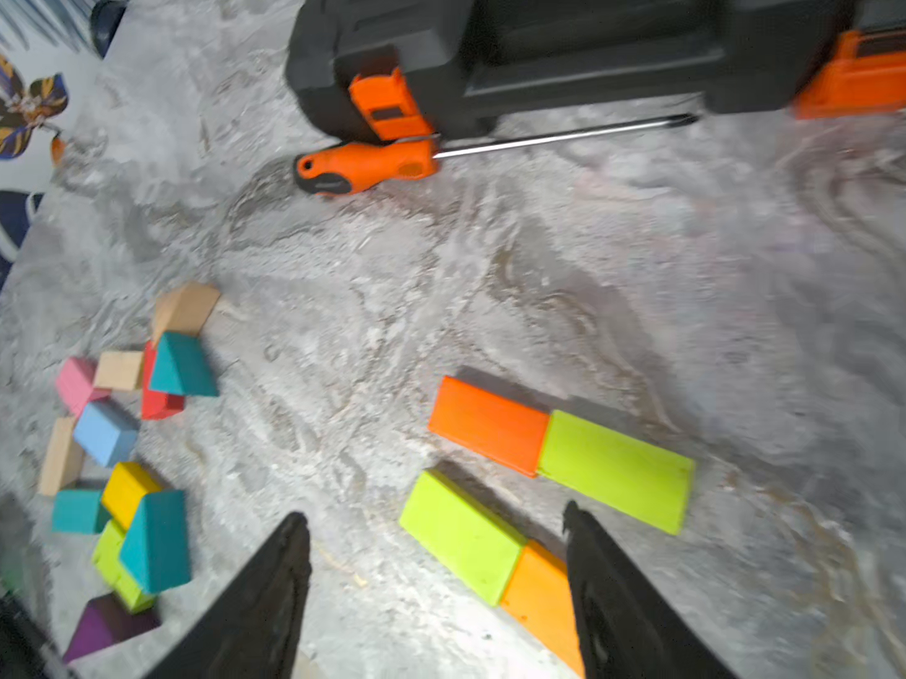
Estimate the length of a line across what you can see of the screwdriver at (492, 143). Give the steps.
True size ≈ 24.5 cm
Edge pixels: (294, 177), (677, 113)
Size in pixels = √((677 − 294)² + (177 − 113)²) = 388 px
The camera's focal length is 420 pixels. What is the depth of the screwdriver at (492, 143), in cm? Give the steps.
Distance = focal length × true size / size in pixels = 420 × 24.5 / 388 = 26.5 cm
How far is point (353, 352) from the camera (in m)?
0.274
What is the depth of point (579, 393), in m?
0.212
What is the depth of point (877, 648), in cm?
14.9
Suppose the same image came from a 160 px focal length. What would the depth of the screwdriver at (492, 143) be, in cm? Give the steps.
Distance = focal length × true size / size in pixels = 160 × 24.5 / 388 = 10.1 cm
